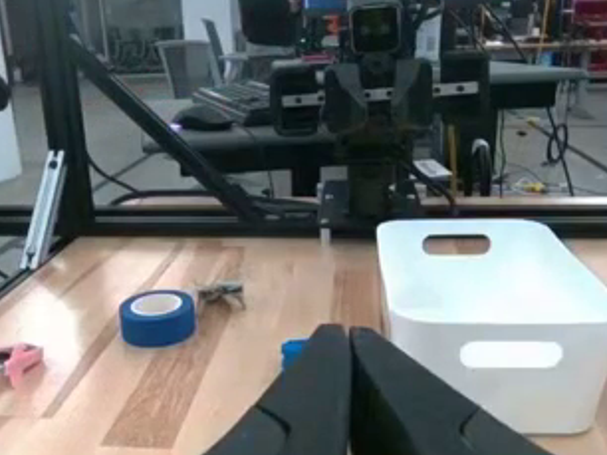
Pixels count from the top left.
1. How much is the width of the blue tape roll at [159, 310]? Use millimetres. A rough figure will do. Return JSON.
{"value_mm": 60}
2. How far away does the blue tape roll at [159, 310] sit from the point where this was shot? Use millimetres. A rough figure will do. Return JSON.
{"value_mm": 532}
